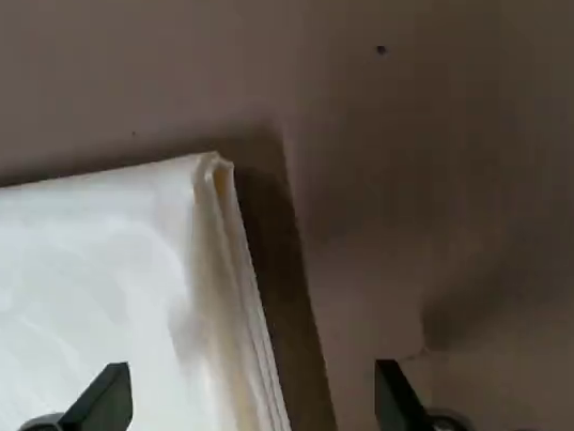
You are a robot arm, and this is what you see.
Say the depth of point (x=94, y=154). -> Around 18.0 centimeters.
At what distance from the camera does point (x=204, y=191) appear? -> Roughly 14.4 centimeters from the viewpoint.
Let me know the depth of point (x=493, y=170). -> 13.3 centimeters or so.
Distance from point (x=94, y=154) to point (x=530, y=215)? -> Straight line: 17.1 centimeters.
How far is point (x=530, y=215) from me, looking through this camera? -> Looks like 13.4 centimeters.
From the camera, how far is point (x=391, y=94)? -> 13.6 centimeters or so.
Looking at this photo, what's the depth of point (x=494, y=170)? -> 13.3 centimeters.
